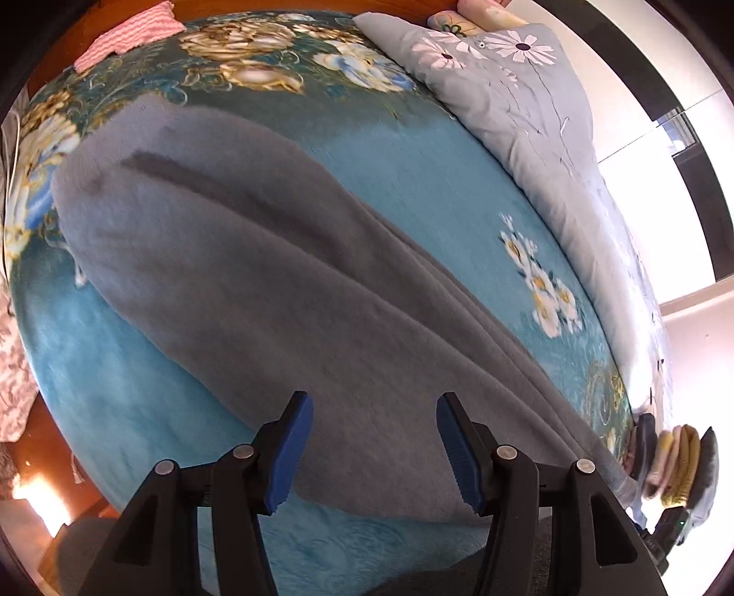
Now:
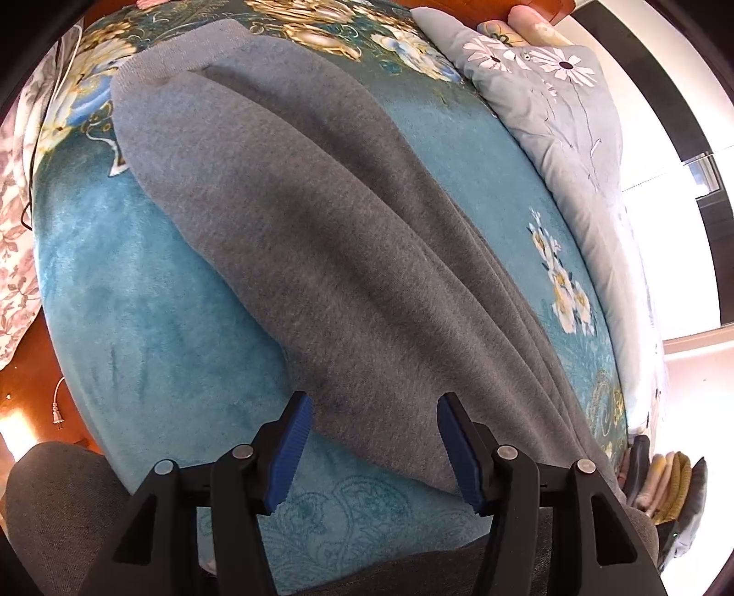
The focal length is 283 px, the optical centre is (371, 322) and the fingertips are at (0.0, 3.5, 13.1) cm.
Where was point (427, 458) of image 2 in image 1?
[412, 500]
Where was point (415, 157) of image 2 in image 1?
[361, 210]
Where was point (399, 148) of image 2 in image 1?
[343, 205]
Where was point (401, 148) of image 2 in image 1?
[345, 205]
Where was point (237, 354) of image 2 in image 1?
[226, 441]
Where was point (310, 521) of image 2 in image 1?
[315, 561]
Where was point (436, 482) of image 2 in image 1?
[424, 518]
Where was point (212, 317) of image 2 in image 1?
[197, 413]
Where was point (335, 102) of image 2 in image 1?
[267, 172]
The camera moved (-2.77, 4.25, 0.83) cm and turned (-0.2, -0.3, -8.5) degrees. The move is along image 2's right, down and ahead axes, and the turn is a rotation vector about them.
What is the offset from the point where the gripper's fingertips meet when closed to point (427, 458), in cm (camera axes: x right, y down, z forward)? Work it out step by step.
Same point in image 1: (412, 500)
Lens distortion: too large to triangulate
Depth by eye ≈ 16.6 cm
Right of the camera ≈ 3.6 cm
Down from the camera ≈ 8.8 cm
Offset = (right, down, depth) − fingertips = (3.6, 8.8, 16.6) − (0.0, 3.5, 13.1) = (3.6, 5.3, 3.5) cm
Between the fingers? no
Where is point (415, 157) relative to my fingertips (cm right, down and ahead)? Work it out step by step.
Same point in image 1: (361, 210)
Lens distortion: too large to triangulate
Depth by eye ≈ 17.8 cm
Right of the camera ≈ 3.2 cm
Down from the camera ≈ -12.0 cm
Offset = (right, down, depth) − fingertips = (3.2, -12.0, 17.8) − (0.0, 3.5, 13.1) = (3.2, -15.5, 4.7) cm
Between the fingers? no
